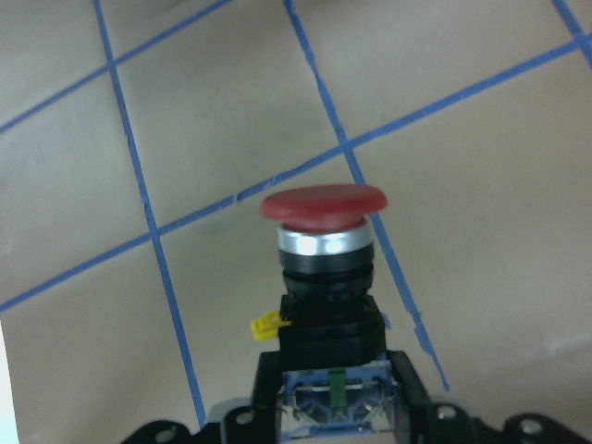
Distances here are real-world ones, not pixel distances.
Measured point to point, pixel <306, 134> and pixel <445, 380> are 12 in apart.
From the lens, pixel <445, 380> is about 16 in away.
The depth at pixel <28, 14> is 25 in.
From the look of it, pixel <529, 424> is 4 in from the camera.
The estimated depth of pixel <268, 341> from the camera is 18 in.
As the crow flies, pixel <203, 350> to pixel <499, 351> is 12 in.
